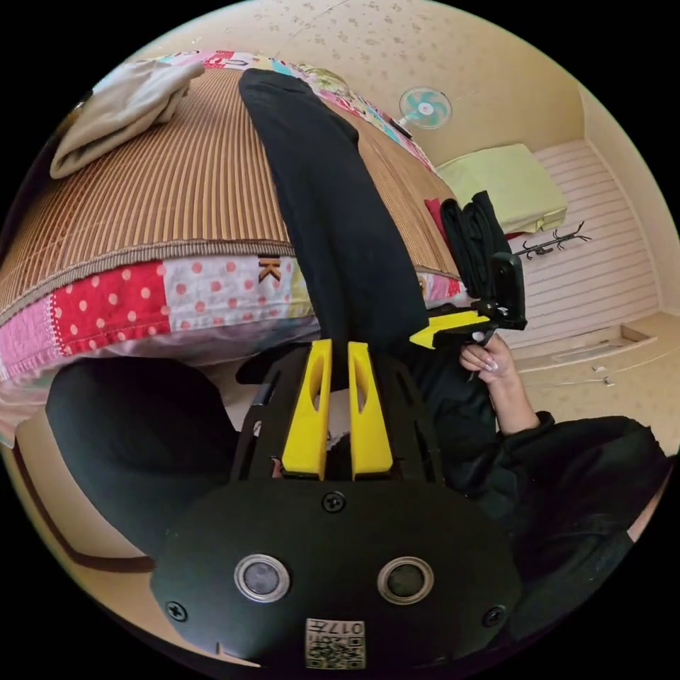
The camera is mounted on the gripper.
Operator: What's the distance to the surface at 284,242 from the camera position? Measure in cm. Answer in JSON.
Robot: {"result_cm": 20.6}
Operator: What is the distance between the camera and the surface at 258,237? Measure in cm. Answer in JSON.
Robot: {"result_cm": 18.4}
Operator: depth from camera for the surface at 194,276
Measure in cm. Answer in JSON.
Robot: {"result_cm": 14.9}
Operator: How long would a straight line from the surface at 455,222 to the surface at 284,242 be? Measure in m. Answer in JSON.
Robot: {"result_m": 0.719}
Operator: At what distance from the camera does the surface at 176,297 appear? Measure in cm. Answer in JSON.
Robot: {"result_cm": 14.3}
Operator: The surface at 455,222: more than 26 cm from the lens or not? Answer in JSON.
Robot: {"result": true}
